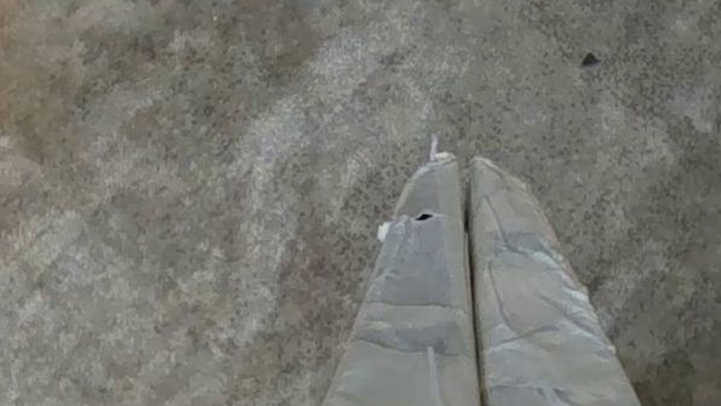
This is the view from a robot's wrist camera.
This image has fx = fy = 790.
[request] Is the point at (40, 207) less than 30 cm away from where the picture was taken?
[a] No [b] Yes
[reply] [a]
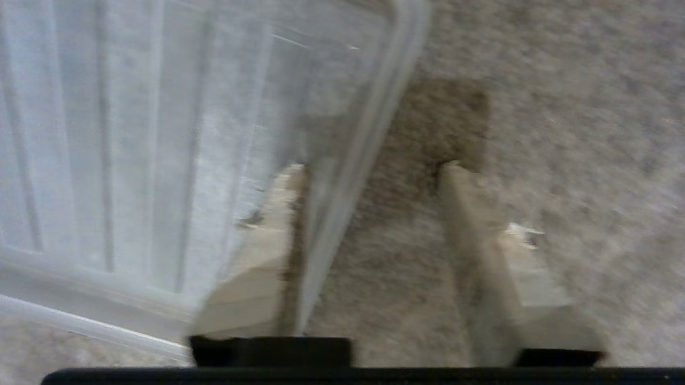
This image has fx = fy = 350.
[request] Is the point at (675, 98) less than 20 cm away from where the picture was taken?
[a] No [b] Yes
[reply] [b]
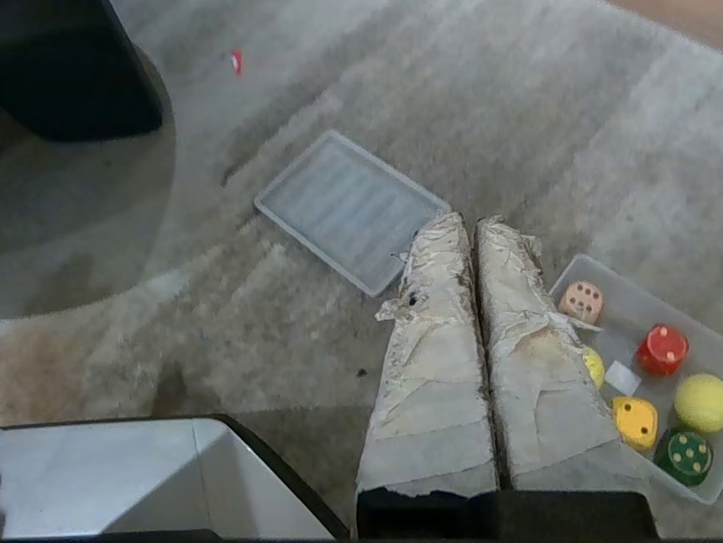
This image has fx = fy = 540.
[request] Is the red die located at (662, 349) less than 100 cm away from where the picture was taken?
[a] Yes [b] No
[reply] [a]
